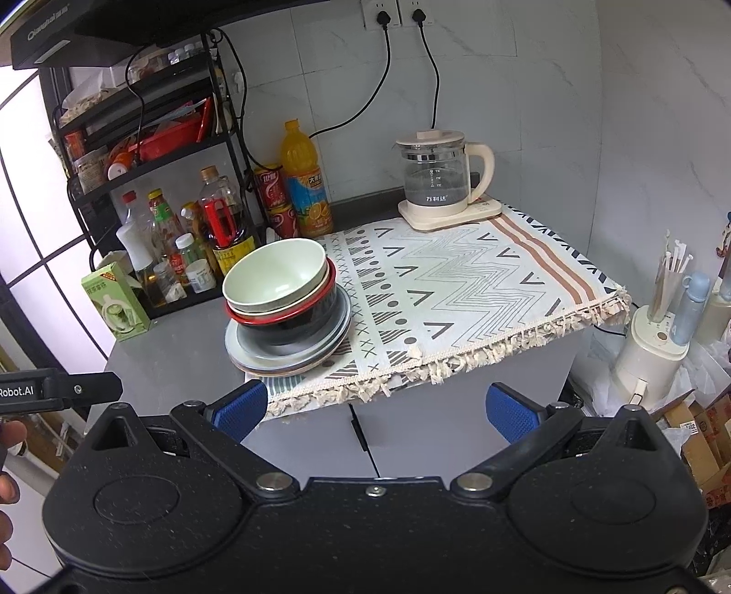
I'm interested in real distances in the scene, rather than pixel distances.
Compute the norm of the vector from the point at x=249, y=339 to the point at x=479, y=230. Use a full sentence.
distance from the point at x=249, y=339 to the point at x=479, y=230 is roughly 50.3 cm
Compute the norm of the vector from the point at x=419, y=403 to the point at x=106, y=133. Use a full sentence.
distance from the point at x=419, y=403 to the point at x=106, y=133 is roughly 88.4 cm
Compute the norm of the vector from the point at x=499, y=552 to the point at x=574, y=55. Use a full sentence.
distance from the point at x=499, y=552 to the point at x=574, y=55 is roughly 118.2 cm
